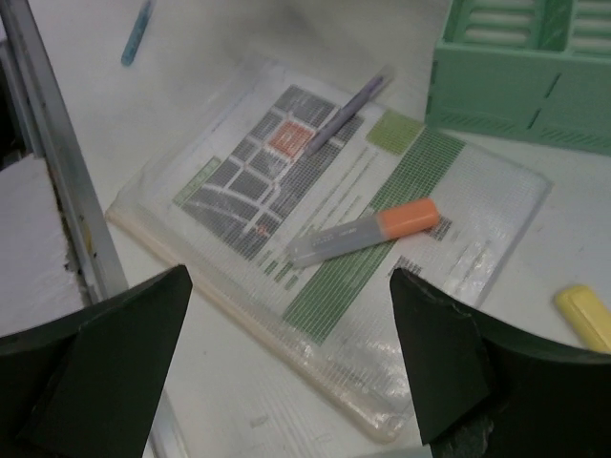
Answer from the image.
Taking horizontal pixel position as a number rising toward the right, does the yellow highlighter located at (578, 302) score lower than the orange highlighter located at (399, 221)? No.
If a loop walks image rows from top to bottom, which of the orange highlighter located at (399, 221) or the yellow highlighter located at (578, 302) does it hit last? The yellow highlighter.
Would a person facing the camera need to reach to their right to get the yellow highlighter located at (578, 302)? No.
